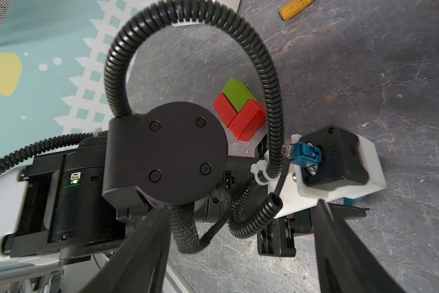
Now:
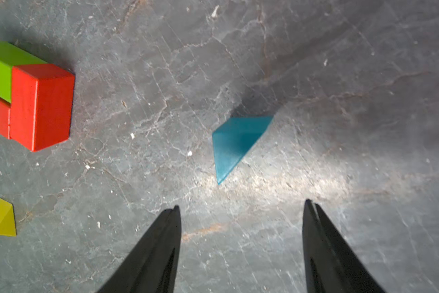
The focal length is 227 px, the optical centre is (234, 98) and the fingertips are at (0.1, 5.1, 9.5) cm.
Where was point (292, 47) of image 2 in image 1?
[404, 163]
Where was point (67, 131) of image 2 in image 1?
[250, 137]
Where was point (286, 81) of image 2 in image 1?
[393, 178]
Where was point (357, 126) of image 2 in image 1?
[430, 226]
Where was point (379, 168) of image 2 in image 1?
[438, 259]
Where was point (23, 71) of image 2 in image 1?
[254, 103]
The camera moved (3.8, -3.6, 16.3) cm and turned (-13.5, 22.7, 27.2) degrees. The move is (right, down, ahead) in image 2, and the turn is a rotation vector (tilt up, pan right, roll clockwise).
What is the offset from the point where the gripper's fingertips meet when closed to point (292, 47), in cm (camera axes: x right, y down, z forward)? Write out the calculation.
In image 1: (404, 163)
Lens distortion: small
Corrected for the turn = (404, 163) rotated by (13.5, -22.7, -27.2) degrees = (290, 53)
Parallax in y = 53 - 47 = 6 px, too small to triangulate
Estimated depth ≈ 13.4 cm
Right of the camera ≈ 3.5 cm
Down from the camera ≈ -2.8 cm
From the fingertips = (right, down, depth) - fingertips = (3.5, -2.8, 13.4) - (0.1, 5.1, 9.5) = (3.4, -7.9, 3.9) cm
If I closed now, would that point be between the fingertips? no
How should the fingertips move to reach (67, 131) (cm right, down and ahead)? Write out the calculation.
In image 1: (250, 137)
Lens distortion: small
Corrected for the turn = (250, 137) rotated by (13.5, -22.7, -27.2) degrees = (165, 95)
Parallax in x = 165 - 67 = 98 px
Pixels from centre = 165 - 234 = -69 px
Depth = (focal length * move right - pixels from centre * move ahead) / parallax = (227 * 3.8 - (-69) * 16.3) / 98 = (862.6 - (-1124.7)) / 98 = 1987.3 / 98 = 20.3 cm
Right of the camera ≈ -15.0 cm
Down from the camera ≈ 2.7 cm
From the fingertips = (right, down, depth) - fingertips = (-15.0, 2.7, 20.3) - (0.1, 5.1, 9.5) = (-15.1, -2.4, 10.8) cm
If I closed now, would that point be between the fingertips? no
